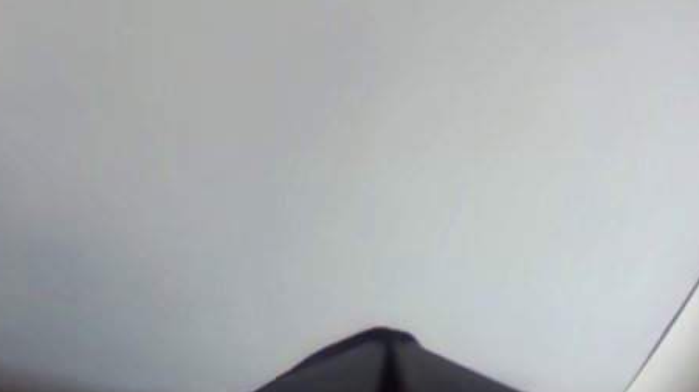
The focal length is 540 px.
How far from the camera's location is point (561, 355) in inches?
36.97

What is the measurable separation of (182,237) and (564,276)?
0.61 meters

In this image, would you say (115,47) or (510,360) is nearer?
(115,47)

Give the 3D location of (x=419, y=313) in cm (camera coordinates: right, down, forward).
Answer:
(10.0, 17.0, 75.4)

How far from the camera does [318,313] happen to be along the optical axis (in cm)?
69.4

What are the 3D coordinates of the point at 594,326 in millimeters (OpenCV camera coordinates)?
(472, 252, 937)

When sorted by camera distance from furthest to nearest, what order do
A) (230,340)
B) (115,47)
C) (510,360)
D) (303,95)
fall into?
(510,360) → (230,340) → (303,95) → (115,47)

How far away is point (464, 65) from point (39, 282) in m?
0.55

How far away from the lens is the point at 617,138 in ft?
2.41

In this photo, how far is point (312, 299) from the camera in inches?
26.72

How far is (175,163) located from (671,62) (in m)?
0.72

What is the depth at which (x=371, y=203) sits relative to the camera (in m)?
0.64

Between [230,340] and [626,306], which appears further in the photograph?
[626,306]

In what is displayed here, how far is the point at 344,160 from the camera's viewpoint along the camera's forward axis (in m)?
0.60

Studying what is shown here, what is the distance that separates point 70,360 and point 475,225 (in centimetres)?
56.7

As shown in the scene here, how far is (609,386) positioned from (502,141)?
773 mm

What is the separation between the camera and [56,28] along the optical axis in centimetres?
44.0

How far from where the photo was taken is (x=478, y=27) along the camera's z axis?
0.58 metres

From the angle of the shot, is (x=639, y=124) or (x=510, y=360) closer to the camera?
(x=639, y=124)

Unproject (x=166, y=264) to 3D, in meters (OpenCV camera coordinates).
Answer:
(-0.211, 0.077, 0.587)

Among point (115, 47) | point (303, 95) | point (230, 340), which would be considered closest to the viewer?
point (115, 47)

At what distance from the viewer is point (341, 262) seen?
669mm

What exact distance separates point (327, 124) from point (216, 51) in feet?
0.48
